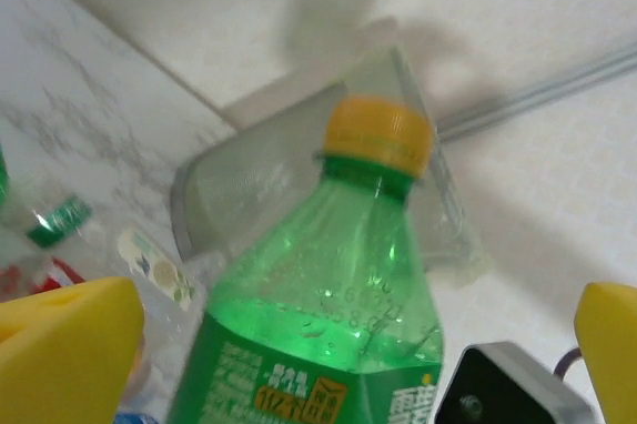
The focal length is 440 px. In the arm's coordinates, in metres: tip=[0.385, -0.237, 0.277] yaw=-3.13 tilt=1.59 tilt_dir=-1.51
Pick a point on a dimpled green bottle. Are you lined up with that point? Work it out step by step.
Dimpled green bottle: at (319, 342)
Going straight down, the gripper lands at: (330, 312)
Error right in the image ~ 0.002 m
Error up in the image ~ -0.006 m
Image right, in the arm's axes = (cos(yaw), sin(yaw)) = (cos(-3.13), sin(-3.13)) = (-1.000, -0.012)
Image up, in the arm's axes = (-sin(yaw), cos(yaw)) = (0.012, -1.000)
Move = error right * image right + error up * image up = 0.002 * (-1.000, -0.012) + (-0.006) * (0.012, -1.000) = (-0.002, 0.006) m
Goal = tip + move = (0.385, -0.237) + (-0.002, 0.006) = (0.383, -0.231) m
Length of the move = sqrt((-0.002)**2 + 0.006**2) = 0.006 m
Lined up (within 0.02 m)? 0.006 < 0.02, so yes
